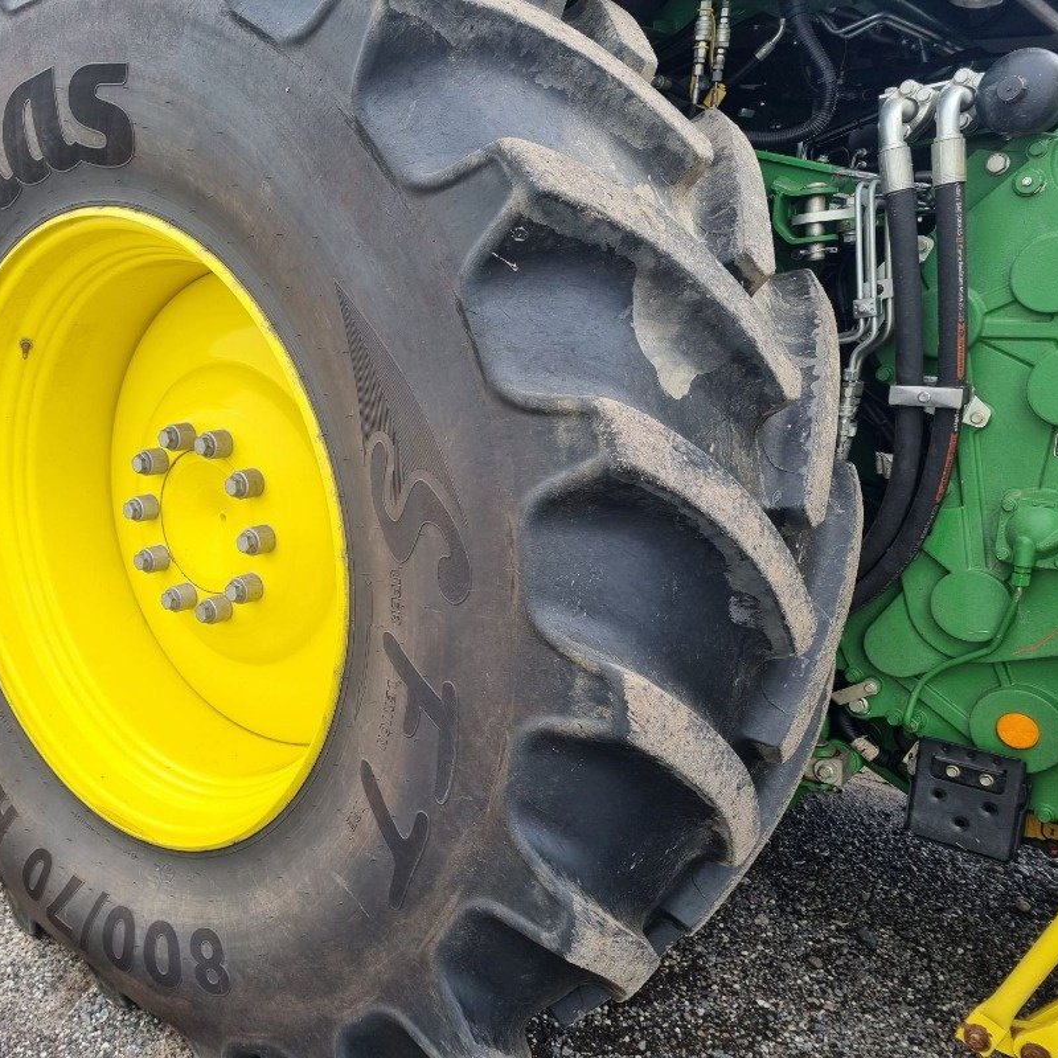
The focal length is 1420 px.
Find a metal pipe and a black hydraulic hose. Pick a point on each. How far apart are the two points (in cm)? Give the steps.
Metal pipe: pixel (895, 142), depth ≈ 207.6 cm
Black hydraulic hose: pixel (940, 415), depth ≈ 211.5 cm
Gap across the image ≈ 40.5 cm
Depth gap = 211.5 − 207.6 = 3.9 cm
Total distance = √(gap across the image² + depth gap²) = √(40.5² + 3.9²) = 40.7 cm
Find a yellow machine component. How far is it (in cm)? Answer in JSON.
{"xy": [147, 529], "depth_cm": 253.4}
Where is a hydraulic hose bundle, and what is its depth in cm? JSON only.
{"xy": [909, 388], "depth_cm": 211.8}
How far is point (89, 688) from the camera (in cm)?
254.8
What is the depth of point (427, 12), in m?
1.689
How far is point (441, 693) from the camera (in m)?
1.755
